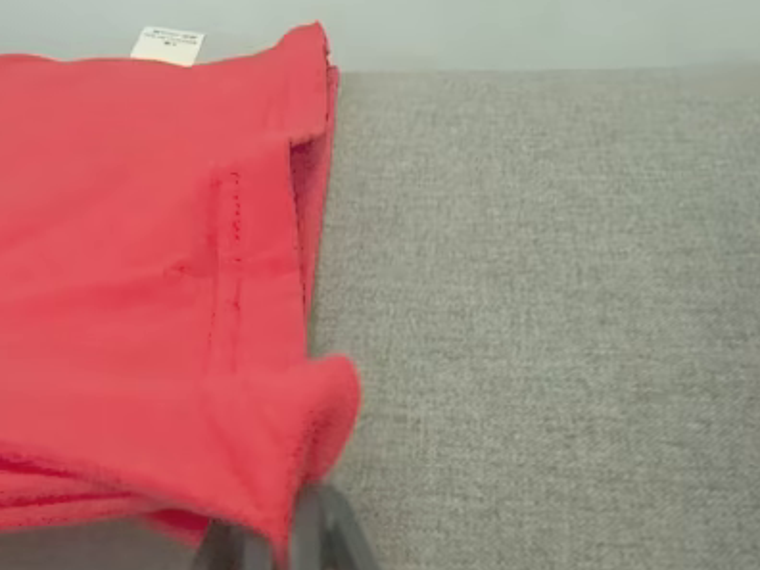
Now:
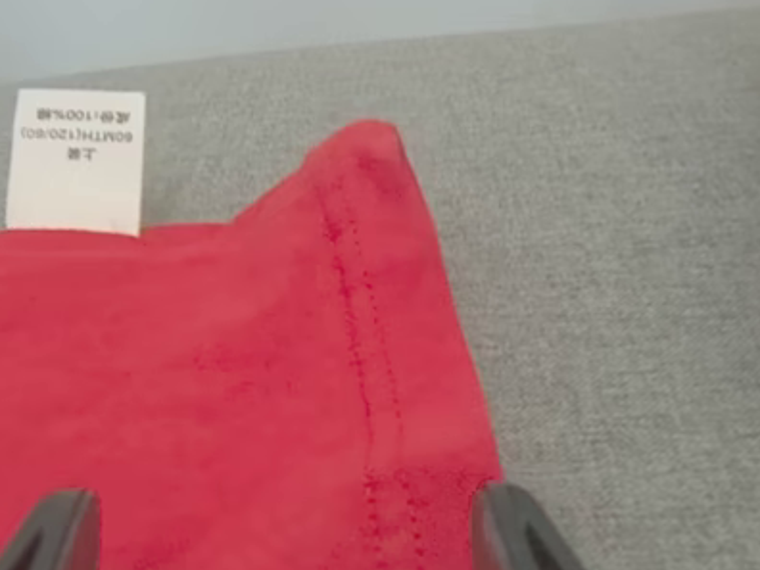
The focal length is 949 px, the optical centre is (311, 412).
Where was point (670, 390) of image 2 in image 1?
[645, 567]
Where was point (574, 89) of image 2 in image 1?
[605, 178]
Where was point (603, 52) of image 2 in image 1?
[642, 132]
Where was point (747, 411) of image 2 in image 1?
out of view
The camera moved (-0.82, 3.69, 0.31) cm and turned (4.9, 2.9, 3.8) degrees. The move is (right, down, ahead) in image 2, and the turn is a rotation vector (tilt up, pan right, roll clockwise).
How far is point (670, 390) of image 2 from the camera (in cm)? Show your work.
Same point in image 1: (645, 567)
Lens distortion: small
Without the rotation = (645, 567) rotated by (-4.9, -2.9, -3.8) degrees = (609, 627)
Shift in y = 627 − 390 = 237 px
Pixels from centre = 627 − 412 = 215 px
Depth = (focal length × move down − pixels from centre × move ahead) / shift = (949 × 3.69 − 215 × 0.31) / 237 = (3501.81 − 66.65) / 237 = 3435.16 / 237 = 14.5 cm
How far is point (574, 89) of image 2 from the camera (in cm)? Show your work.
Same point in image 1: (605, 178)
Lens distortion: small
Without the rotation = (605, 178) rotated by (-4.9, -2.9, -3.8) degrees = (536, 248)
Shift in y = 248 − 89 = 159 px
Pixels from centre = 248 − 412 = -164 px
Depth = (focal length × move down − pixels from centre × move ahead) / shift = (949 × 3.69 − (-164) × 0.31) / 159 = (3501.81 − (-50.84)) / 159 = 3552.65 / 159 = 22.3 cm
